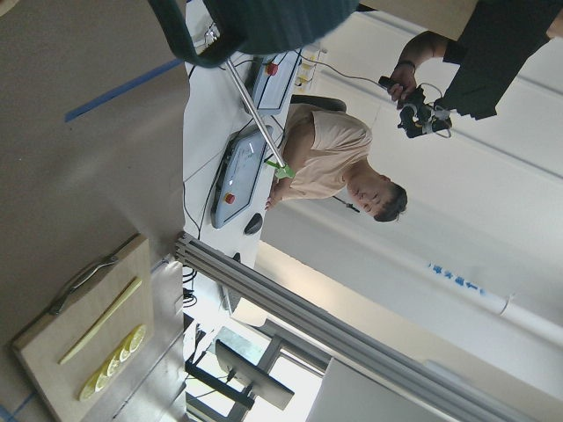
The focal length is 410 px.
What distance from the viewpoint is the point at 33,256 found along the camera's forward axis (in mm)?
473

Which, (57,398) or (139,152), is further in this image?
(57,398)

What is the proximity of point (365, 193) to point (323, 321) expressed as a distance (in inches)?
45.96

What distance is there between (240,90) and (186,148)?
0.564ft

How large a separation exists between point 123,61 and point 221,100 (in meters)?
0.473

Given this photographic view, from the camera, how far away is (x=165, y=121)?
583 mm

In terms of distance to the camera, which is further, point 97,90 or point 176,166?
point 176,166

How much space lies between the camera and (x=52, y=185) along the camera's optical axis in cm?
44.8

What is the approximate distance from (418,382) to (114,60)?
25.46 inches

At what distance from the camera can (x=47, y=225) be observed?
18.53 inches

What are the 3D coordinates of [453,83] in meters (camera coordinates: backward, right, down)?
(-0.990, 0.415, -0.314)

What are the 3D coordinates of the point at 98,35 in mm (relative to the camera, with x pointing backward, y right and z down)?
(-408, -183, -178)

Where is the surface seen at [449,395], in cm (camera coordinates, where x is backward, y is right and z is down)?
(-65.0, 26.8, 29.0)

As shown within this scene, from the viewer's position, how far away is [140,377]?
0.996 meters

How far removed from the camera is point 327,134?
1.719 metres

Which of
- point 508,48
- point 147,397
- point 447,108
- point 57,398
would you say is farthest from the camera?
point 147,397

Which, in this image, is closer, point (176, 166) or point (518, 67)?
point (176, 166)

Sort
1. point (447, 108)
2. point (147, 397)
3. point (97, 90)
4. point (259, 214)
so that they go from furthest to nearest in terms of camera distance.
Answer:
1. point (259, 214)
2. point (147, 397)
3. point (447, 108)
4. point (97, 90)

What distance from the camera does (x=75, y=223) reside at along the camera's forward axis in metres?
0.513

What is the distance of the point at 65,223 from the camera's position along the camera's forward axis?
0.496 metres

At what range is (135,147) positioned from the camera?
54.9cm

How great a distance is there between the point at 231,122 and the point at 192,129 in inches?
6.71

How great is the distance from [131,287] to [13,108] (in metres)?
0.387
